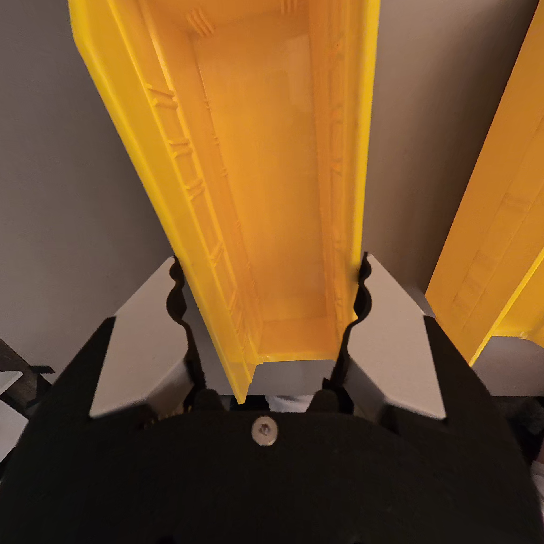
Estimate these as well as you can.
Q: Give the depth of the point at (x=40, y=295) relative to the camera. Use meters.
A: About 0.329 m.
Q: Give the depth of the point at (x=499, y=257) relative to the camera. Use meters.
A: About 0.168 m.
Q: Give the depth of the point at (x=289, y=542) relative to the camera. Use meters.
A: About 0.037 m.
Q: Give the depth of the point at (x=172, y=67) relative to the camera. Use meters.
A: About 0.127 m.
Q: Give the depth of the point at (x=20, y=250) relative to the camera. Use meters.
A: About 0.288 m.
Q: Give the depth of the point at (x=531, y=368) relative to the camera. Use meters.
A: About 0.333 m.
